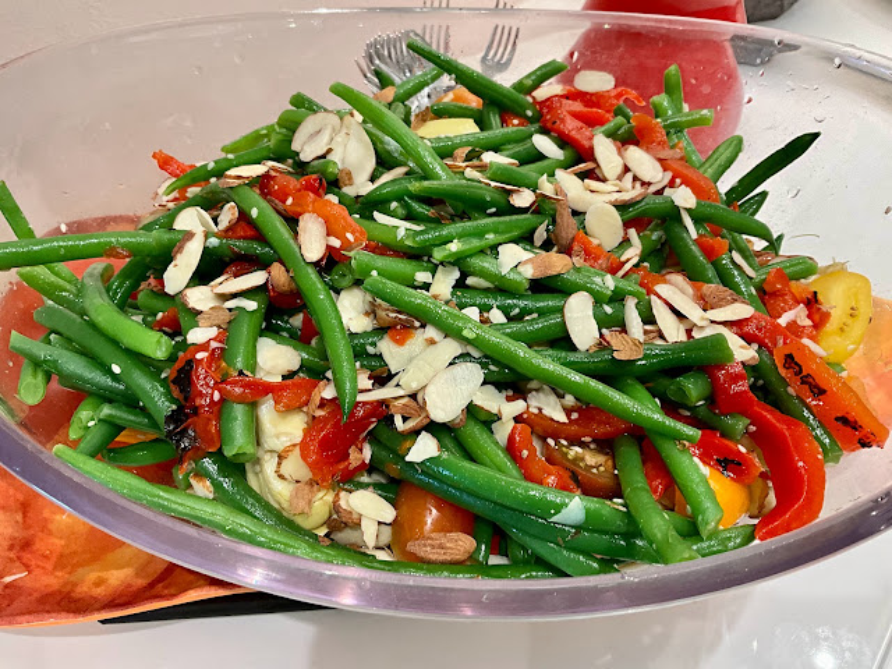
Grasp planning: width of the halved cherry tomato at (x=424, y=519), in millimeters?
Around 22 mm, I'd say.
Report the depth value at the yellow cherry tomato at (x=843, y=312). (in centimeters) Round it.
The yellow cherry tomato at (x=843, y=312) sits about 36 cm away.
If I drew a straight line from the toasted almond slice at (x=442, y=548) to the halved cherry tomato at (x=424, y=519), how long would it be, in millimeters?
I get 13 mm.
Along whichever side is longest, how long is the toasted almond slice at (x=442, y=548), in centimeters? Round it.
About 2 cm.
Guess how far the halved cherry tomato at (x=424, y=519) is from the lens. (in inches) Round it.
Around 12 in.
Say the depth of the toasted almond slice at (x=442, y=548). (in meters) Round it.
Close to 0.30 m.
